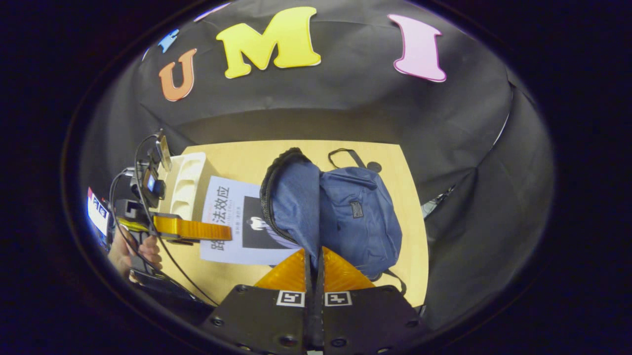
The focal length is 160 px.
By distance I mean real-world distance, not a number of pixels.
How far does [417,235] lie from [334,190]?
0.979ft

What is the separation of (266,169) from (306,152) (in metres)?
0.17

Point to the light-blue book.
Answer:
(232, 222)

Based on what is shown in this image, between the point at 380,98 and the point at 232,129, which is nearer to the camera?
the point at 380,98

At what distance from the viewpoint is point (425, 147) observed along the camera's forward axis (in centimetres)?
52.3

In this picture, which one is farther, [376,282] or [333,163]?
[333,163]

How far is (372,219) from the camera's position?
0.38 m

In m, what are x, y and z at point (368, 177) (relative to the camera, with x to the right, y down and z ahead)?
(0.147, -0.014, 0.445)

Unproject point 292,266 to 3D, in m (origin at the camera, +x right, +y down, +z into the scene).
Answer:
(-0.020, 0.074, 0.105)

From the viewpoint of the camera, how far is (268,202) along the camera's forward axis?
0.492 feet

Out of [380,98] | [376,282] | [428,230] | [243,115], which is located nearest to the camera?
[376,282]

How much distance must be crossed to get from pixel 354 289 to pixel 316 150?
573 millimetres

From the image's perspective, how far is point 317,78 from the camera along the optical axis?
1.237ft

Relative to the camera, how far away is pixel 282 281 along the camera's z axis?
8.2cm

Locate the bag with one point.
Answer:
(358,212)

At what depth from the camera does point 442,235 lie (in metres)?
0.65

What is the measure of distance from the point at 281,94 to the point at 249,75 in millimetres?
145

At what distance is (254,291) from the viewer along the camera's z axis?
0.201 feet

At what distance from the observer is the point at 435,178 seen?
64.4 cm

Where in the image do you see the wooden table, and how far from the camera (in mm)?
(247,158), 602 mm
